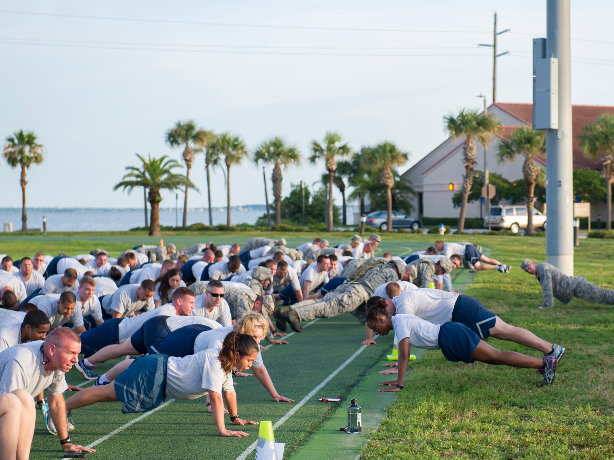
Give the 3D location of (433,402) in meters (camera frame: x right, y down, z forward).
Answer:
(1.41, 1.93, 7.24)

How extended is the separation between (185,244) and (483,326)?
28.7 m

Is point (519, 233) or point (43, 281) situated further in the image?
point (519, 233)

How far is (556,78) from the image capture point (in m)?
14.5

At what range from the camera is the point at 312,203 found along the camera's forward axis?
65748mm

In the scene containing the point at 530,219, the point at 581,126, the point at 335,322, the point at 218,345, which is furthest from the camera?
the point at 581,126

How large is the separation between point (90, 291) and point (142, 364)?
3.87 m

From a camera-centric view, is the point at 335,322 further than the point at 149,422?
Yes

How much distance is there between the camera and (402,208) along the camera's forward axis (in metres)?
57.9

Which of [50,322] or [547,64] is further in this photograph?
[547,64]

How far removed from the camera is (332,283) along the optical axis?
42.1 feet

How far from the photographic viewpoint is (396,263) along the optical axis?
12.8 meters

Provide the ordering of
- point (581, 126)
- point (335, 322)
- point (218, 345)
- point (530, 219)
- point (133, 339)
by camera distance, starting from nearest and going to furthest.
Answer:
point (218, 345)
point (133, 339)
point (335, 322)
point (530, 219)
point (581, 126)

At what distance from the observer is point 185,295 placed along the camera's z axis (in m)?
8.29

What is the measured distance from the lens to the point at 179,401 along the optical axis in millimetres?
7785

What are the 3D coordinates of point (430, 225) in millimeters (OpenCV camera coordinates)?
(10335, -346, 54489)

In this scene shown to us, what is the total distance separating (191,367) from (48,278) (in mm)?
6507

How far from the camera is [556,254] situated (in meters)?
14.9

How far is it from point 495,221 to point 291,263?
3184 centimetres

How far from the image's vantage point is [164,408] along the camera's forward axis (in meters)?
7.50

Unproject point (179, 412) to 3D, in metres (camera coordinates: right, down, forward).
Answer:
(-1.43, 2.06, 7.33)

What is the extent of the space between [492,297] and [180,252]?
9.51 metres

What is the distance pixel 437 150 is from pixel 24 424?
5549cm
